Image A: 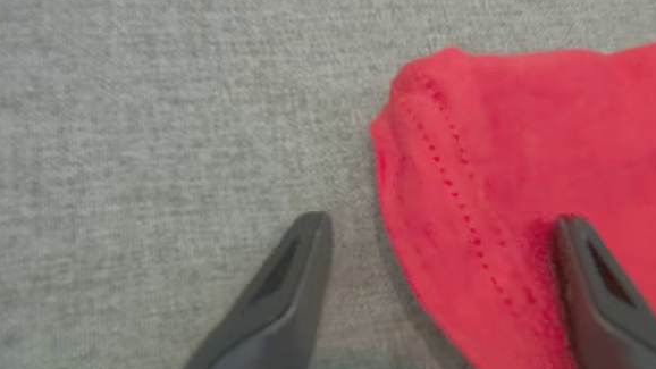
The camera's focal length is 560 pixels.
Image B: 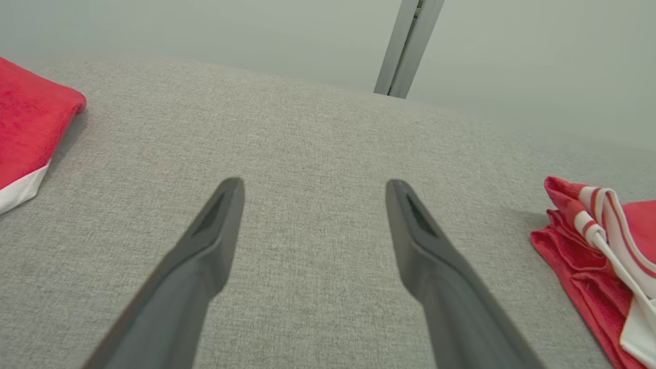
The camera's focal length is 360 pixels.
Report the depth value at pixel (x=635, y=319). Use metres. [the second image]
0.222
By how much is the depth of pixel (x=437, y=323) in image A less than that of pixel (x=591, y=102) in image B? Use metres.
0.709
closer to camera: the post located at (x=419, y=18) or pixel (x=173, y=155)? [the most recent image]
pixel (x=173, y=155)
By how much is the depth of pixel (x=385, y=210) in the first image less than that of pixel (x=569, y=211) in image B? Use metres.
0.164
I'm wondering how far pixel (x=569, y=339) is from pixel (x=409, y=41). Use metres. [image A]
0.066
